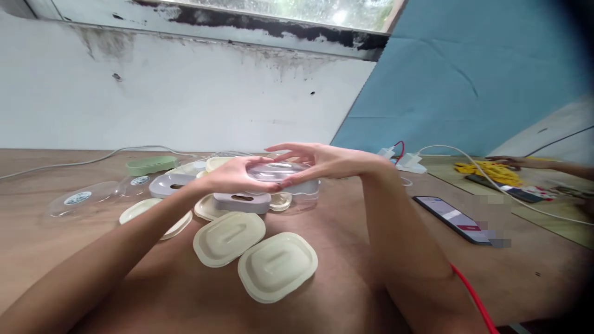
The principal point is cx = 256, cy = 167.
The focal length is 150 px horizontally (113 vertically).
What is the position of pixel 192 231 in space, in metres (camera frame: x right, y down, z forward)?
(-0.132, 0.175, 0.303)

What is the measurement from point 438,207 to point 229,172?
0.587 metres

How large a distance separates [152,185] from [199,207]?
0.439ft

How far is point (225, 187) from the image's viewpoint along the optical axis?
0.712 ft

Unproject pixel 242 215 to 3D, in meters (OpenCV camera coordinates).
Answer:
(-0.030, 0.134, 0.310)

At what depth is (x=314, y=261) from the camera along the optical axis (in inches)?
10.01

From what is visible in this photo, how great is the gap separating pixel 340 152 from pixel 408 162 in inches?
23.95

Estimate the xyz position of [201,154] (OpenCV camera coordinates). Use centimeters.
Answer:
(-20.0, -6.5, 53.4)

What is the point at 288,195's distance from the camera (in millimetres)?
375

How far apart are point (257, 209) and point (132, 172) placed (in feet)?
1.249

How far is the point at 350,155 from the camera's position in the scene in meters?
0.195

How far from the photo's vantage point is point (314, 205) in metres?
0.385

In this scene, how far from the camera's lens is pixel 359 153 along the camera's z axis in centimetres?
19.5

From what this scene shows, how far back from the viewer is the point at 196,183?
213mm

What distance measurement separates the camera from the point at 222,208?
0.319 m

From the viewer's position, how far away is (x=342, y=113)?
54.0 centimetres
